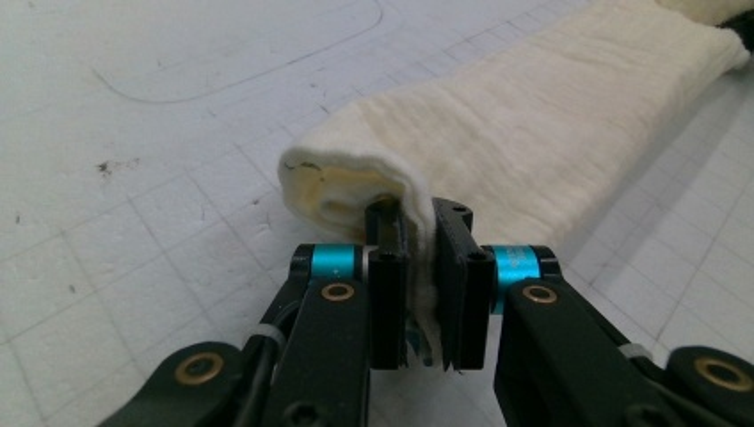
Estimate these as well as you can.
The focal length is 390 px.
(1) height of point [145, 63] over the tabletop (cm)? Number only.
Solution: 0.0
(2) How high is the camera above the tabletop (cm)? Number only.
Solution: 11.0
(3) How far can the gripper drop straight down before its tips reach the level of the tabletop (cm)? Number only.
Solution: 1.5
